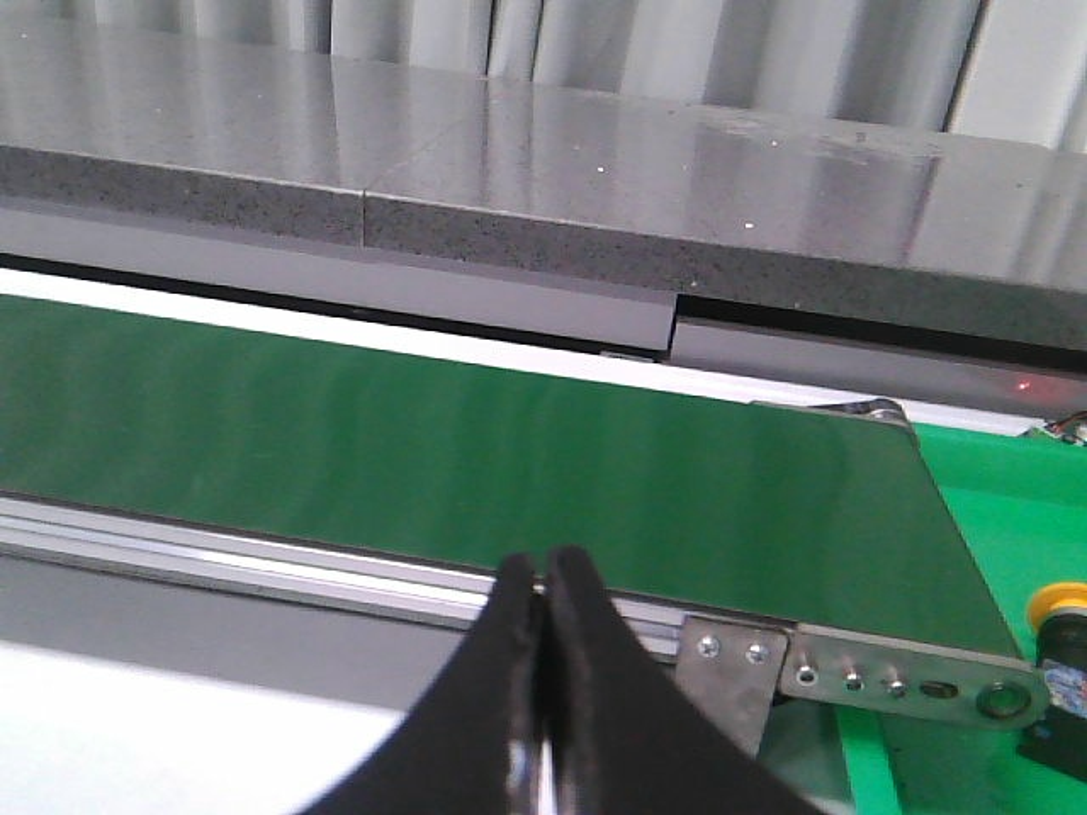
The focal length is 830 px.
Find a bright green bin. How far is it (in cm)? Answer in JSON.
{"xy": [1002, 562], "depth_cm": 42.7}
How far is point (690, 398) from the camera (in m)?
0.40
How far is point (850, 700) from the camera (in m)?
0.27
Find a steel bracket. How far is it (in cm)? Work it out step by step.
Pixel: (884, 681)
Opposite edges: (784, 657), (1049, 702)
Apparent size = √((1049 - 784)² + (702 - 657)²) = 269 px
Real size ≈ 8.3 cm
Depth = focal length × real size / apparent size = 830 × 8.3 / 269 = 25.6 cm
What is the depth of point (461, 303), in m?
0.60
